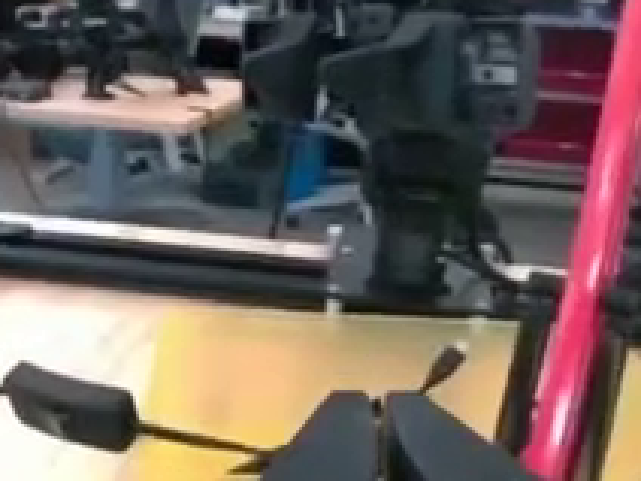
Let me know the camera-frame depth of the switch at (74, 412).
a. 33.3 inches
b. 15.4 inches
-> b. 15.4 inches
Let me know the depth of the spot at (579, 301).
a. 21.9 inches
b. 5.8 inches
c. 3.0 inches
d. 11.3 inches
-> d. 11.3 inches
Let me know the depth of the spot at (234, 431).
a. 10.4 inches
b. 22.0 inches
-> b. 22.0 inches
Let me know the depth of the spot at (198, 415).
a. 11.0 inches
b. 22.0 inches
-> b. 22.0 inches
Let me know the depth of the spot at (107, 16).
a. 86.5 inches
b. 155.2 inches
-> a. 86.5 inches
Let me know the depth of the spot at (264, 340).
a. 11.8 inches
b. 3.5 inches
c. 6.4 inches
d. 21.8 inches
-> d. 21.8 inches
